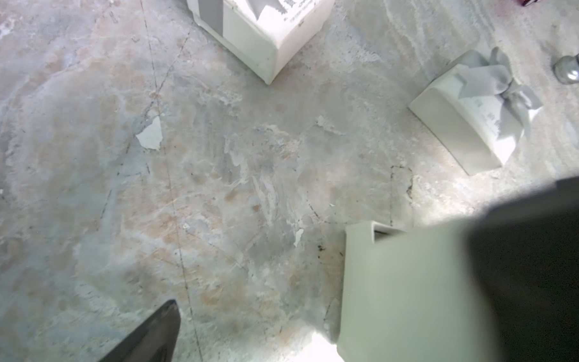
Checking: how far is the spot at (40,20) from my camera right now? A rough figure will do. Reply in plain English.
In this image, the depth of the spot at (40,20) is roughly 136 millimeters.
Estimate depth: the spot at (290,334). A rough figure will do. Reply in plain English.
The spot at (290,334) sits 126 millimeters from the camera.
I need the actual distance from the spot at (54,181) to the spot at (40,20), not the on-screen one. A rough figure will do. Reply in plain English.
The distance from the spot at (54,181) to the spot at (40,20) is 105 millimeters.
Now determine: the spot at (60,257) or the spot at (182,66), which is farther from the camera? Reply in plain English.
Of the spot at (60,257) and the spot at (182,66), the one farther from the camera is the spot at (182,66).
